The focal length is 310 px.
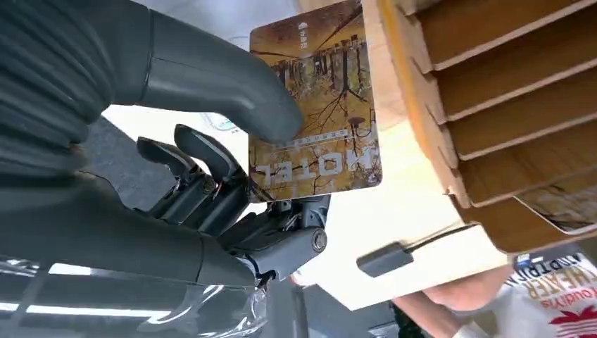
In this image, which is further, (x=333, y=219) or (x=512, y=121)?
(x=333, y=219)

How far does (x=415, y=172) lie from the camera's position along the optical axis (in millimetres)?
312

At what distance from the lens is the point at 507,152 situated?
16.6 cm

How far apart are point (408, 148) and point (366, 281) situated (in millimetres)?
293

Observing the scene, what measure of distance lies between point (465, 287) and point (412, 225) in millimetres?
252

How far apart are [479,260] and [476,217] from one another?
37.1cm

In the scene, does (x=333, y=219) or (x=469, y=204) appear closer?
(x=469, y=204)

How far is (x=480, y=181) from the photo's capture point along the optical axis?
0.533 feet

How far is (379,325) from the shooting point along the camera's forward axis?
9.946 feet

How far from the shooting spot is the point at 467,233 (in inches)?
16.09

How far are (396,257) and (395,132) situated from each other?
21.7 cm

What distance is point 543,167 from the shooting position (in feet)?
0.501

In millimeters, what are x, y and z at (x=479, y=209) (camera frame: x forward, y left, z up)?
(182, -108, -23)

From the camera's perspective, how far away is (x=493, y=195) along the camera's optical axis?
0.155m

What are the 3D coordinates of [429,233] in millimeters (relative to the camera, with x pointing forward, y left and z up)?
(403, -173, -83)

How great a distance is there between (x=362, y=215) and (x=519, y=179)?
8.44 inches

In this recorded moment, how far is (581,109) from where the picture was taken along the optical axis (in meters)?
0.135

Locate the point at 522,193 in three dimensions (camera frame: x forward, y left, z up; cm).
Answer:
(15.2, -11.2, -1.1)

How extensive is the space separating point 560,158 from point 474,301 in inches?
19.22

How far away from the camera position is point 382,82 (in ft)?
0.770
